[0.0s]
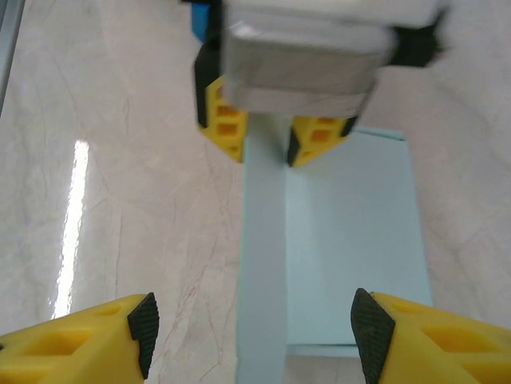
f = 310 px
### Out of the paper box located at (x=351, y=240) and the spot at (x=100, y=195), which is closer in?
the paper box located at (x=351, y=240)

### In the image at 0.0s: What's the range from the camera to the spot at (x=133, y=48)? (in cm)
27.7 centimeters

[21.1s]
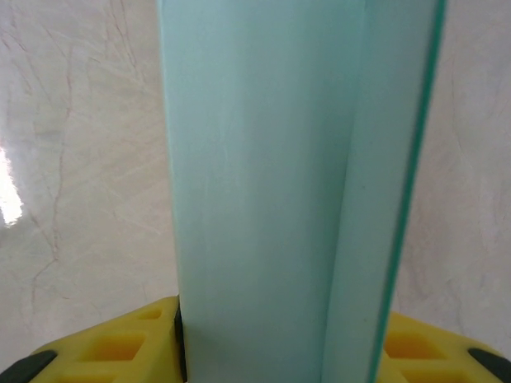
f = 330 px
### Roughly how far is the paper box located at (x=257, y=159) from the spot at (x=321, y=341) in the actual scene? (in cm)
4.2 centimeters

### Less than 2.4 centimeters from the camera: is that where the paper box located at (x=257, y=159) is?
no

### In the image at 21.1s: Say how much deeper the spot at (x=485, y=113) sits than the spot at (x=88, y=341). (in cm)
14.3 centimeters

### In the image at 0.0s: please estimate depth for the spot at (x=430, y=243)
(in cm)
25.6 centimeters

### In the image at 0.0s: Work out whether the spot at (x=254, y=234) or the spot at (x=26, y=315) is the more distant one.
the spot at (x=26, y=315)

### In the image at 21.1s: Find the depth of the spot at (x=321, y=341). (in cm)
6.9 centimeters

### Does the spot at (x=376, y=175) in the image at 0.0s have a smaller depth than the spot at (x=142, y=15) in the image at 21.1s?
no

